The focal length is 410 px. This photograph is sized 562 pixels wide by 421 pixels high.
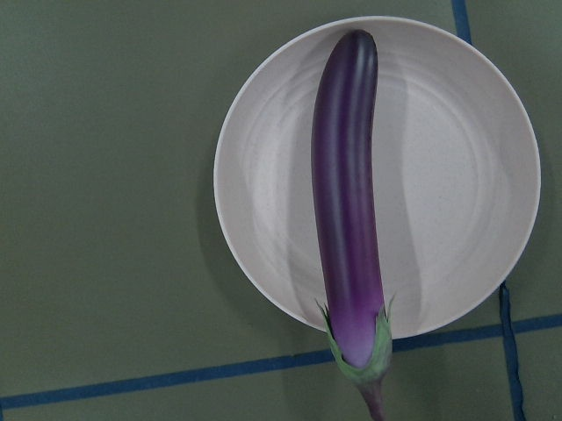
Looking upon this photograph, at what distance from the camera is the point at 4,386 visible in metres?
0.319

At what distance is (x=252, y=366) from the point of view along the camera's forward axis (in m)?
0.318

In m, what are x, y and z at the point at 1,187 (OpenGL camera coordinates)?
(-0.219, 0.020, -0.318)

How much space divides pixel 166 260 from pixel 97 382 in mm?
111

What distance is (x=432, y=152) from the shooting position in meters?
0.310

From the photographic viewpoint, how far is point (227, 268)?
0.316 metres

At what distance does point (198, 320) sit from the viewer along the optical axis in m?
0.318

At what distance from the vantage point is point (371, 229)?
0.894 feet

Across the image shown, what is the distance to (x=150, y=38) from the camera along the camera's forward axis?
1.035 ft

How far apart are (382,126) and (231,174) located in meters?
0.120

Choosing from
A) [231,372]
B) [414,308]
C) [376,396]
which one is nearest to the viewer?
[376,396]

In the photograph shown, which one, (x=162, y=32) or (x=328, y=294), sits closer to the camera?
(x=328, y=294)

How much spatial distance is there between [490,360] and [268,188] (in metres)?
0.216

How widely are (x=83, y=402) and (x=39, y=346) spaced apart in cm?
5.6

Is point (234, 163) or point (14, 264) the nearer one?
point (234, 163)

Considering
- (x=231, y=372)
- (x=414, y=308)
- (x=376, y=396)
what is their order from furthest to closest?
(x=231, y=372), (x=414, y=308), (x=376, y=396)

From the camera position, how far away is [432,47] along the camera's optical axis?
293mm

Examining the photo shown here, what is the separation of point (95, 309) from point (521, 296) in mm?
329

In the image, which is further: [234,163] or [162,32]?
[162,32]

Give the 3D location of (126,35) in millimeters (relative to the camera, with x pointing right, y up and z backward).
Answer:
(-120, 138, -316)

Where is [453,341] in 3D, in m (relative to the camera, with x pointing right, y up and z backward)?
(0.132, -0.099, -0.314)

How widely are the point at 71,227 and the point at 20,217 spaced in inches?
1.61

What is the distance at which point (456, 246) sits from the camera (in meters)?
0.308
